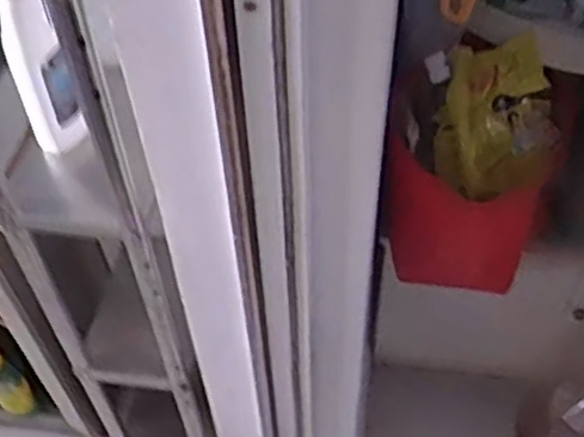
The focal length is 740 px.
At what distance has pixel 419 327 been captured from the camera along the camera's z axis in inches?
54.21

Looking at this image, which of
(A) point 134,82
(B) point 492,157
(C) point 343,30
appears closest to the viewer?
(C) point 343,30

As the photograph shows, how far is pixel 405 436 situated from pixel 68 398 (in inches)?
26.95

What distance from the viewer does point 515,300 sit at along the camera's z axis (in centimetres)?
128.3

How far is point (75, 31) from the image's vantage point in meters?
0.684

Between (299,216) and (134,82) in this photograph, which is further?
(299,216)

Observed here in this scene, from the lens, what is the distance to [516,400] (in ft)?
5.012

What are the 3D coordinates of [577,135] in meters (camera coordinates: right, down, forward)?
(0.426, -0.123, 1.108)

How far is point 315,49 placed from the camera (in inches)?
25.69

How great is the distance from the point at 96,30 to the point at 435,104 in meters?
0.519

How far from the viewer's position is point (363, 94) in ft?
2.323

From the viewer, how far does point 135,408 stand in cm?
137.4

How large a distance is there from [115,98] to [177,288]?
324mm

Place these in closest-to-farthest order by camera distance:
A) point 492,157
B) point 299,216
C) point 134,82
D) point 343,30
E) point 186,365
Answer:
point 343,30 → point 134,82 → point 299,216 → point 492,157 → point 186,365

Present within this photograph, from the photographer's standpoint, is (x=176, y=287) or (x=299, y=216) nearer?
(x=299, y=216)

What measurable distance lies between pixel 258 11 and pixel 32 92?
0.385 m

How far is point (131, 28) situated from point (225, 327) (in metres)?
0.458

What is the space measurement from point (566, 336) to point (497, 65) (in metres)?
0.579

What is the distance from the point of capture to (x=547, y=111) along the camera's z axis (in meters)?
1.042

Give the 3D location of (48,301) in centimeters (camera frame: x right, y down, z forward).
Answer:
(-34.2, 11.8, 105.4)

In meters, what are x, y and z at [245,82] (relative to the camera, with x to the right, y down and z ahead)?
(-0.041, -0.122, 0.686)

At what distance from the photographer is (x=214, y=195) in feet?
2.617

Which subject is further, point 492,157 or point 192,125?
point 492,157
